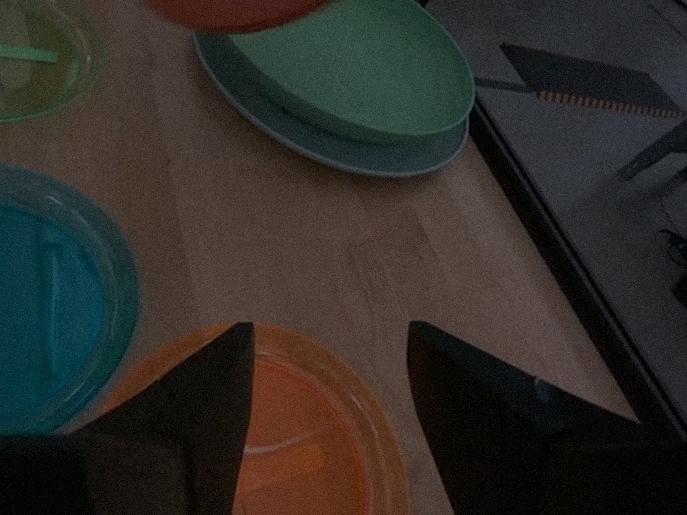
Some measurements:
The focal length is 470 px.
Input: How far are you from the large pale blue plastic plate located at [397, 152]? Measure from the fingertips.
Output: 0.289 meters
